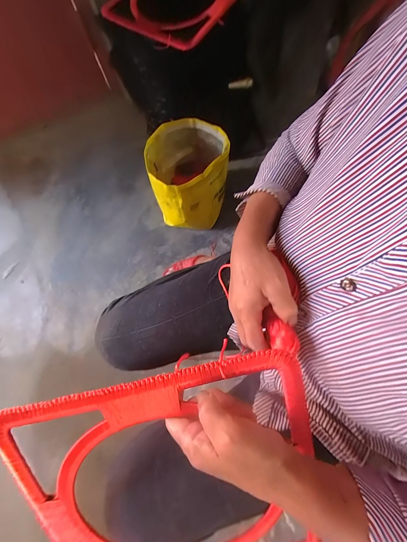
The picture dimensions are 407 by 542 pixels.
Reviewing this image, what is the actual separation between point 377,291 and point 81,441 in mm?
333

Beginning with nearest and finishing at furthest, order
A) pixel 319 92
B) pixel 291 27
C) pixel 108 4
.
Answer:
pixel 108 4 → pixel 291 27 → pixel 319 92

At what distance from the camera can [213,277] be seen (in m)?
0.400

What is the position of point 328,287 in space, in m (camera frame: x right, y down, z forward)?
(0.135, 0.018, 0.255)

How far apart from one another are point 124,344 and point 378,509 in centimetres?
35.1

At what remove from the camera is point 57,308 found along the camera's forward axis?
2.585 feet

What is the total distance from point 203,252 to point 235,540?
26.50 inches

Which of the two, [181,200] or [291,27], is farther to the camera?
[291,27]

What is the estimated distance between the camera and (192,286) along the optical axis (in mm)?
402

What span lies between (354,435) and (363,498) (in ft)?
0.335

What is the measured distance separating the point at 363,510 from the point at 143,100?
0.905 meters

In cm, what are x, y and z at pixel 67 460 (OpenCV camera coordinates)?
(-14.8, 20.7, 25.7)

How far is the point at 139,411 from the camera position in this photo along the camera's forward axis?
0.789 ft

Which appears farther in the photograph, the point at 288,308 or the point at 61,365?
the point at 61,365

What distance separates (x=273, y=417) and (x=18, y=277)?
96.7 centimetres

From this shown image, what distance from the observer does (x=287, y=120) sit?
99.1 cm

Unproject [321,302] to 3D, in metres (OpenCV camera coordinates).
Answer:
(0.131, 0.036, 0.263)

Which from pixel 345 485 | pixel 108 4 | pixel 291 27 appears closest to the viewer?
pixel 345 485

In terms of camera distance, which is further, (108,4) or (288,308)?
(108,4)

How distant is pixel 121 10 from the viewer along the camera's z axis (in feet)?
2.214

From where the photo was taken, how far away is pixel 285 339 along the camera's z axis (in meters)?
0.270

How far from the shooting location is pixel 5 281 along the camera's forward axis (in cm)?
83.9

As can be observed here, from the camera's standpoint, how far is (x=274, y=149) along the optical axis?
0.378 metres
